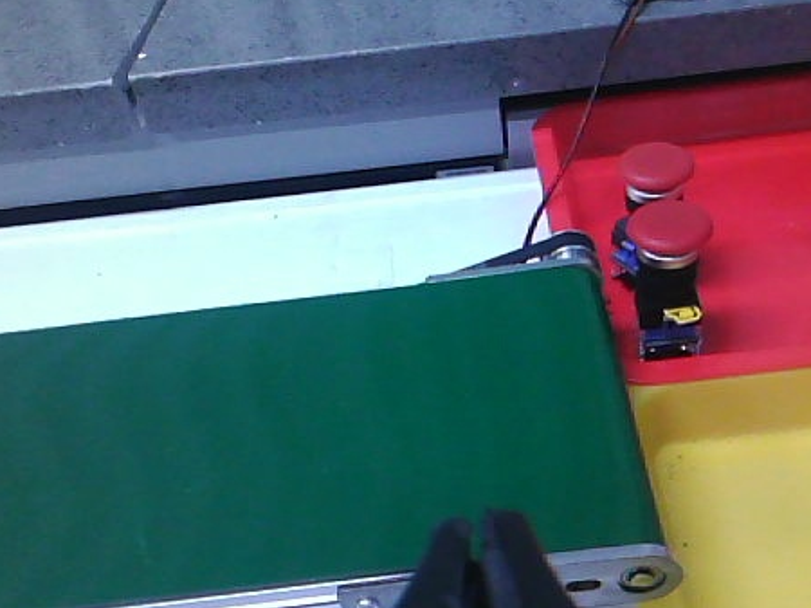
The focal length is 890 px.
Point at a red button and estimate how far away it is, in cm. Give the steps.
Position in the image: (669, 228)
Opposite edges: (628, 229), (712, 229)
Apparent size = 712 − 628 = 84 px
True size ≈ 3.7 cm
Depth = focal length × true size / apparent size = 890 × 3.7 / 84 = 39.2 cm
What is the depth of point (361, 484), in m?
0.33
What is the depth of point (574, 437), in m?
0.33
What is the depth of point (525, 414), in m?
0.34
